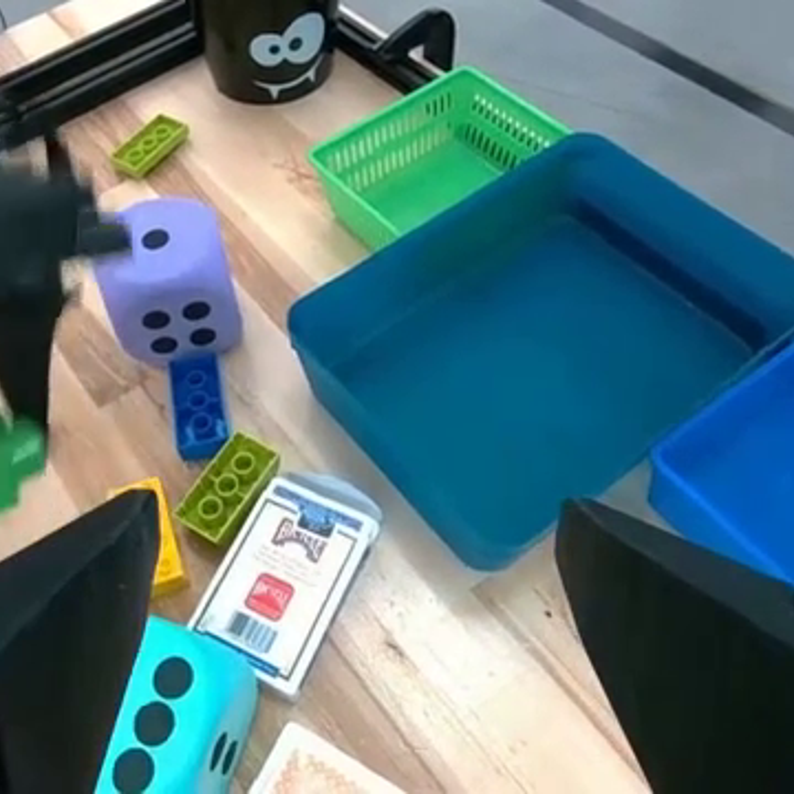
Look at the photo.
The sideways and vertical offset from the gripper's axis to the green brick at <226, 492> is 50 millimetres to the left and 142 millimetres down.
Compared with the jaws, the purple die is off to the left.
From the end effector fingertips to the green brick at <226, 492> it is 315 millimetres.
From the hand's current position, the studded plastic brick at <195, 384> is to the left.
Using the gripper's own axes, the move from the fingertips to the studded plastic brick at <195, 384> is 73 millimetres to the left, 95 millimetres down and 332 millimetres forward.
